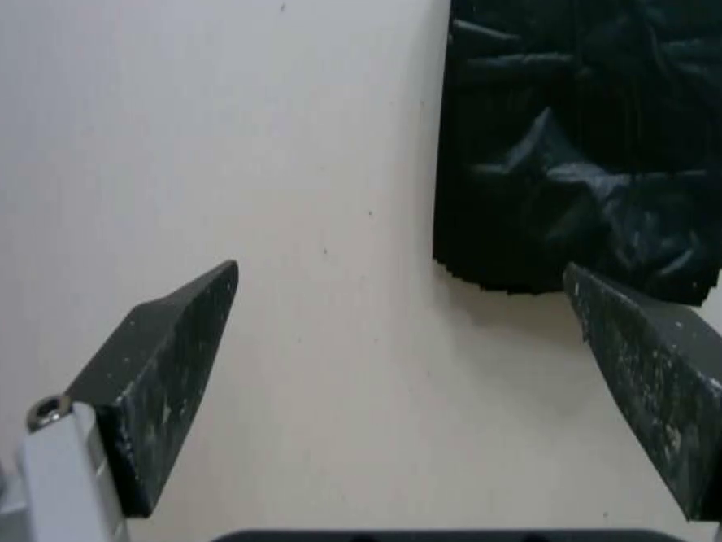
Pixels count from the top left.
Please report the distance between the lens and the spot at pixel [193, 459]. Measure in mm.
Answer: 573mm.
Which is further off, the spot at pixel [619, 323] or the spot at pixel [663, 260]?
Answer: The spot at pixel [663, 260].
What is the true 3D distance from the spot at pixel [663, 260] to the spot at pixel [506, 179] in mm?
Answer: 183mm.
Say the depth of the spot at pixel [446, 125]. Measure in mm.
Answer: 456mm.
